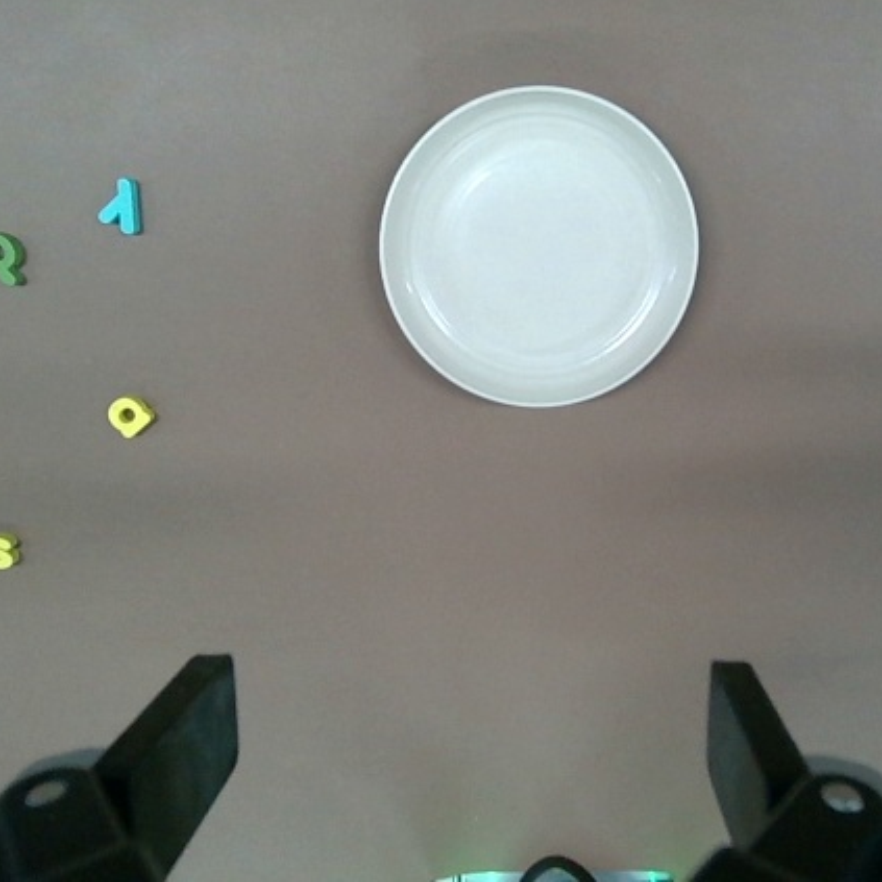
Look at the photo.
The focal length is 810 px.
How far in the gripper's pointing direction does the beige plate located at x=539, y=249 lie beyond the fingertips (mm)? 373mm.
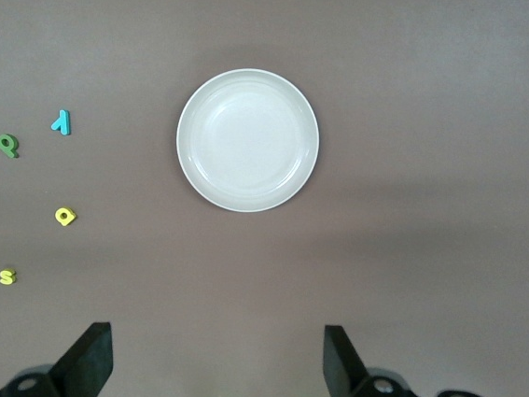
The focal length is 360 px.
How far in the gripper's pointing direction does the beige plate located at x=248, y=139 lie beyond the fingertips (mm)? 374mm.
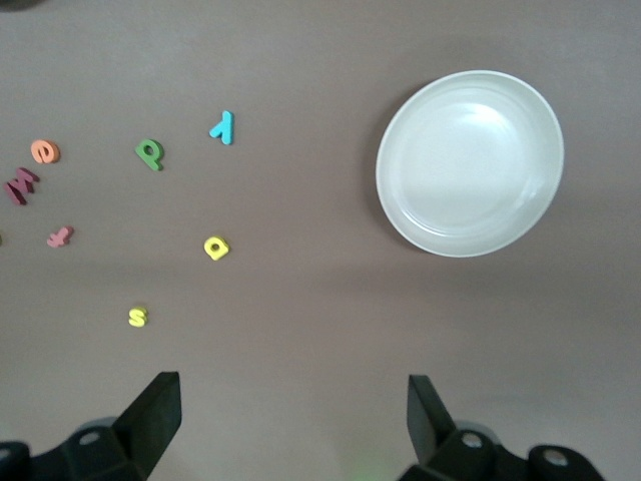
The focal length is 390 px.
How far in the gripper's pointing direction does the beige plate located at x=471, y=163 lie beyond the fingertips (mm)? 282mm.
